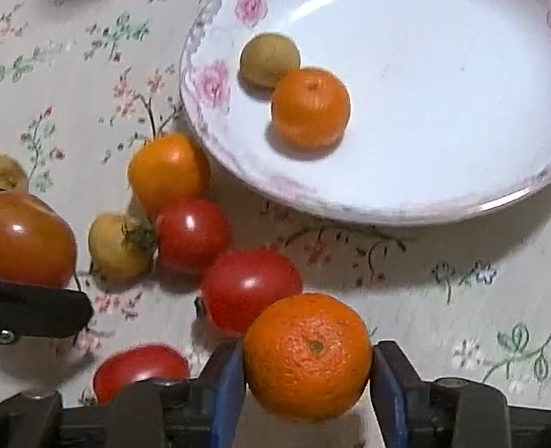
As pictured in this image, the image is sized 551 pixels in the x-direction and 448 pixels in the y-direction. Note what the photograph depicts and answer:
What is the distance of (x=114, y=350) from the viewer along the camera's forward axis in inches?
8.50

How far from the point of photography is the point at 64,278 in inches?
7.14

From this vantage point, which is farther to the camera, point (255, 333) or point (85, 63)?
point (85, 63)

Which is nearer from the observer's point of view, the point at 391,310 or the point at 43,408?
the point at 43,408

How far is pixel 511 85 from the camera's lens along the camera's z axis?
236 mm

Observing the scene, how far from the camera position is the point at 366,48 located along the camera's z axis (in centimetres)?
26.3

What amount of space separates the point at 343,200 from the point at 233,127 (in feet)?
0.18

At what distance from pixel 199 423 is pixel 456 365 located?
0.383 ft

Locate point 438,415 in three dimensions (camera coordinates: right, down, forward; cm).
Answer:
(2.8, 3.4, 9.7)

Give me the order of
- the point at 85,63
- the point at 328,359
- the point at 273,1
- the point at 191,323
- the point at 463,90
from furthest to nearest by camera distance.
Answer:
the point at 85,63, the point at 273,1, the point at 463,90, the point at 191,323, the point at 328,359

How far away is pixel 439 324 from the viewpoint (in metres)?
0.20

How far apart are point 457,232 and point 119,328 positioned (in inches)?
5.25

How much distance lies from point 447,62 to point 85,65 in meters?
0.19

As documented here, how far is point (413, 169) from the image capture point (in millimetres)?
225

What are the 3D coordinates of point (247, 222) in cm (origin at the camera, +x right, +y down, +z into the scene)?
(-1.1, 0.0, 23.4)

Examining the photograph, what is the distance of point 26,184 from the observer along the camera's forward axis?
254 mm

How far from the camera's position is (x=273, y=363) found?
0.439 ft

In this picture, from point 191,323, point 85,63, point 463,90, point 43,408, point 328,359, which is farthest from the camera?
point 85,63

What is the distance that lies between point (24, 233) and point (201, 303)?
0.07 meters

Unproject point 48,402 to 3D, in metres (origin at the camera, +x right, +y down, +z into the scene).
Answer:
(-0.037, 0.029, 0.088)

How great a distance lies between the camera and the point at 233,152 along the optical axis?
220mm

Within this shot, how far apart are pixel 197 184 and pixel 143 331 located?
6.0cm

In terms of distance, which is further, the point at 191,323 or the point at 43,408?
the point at 191,323
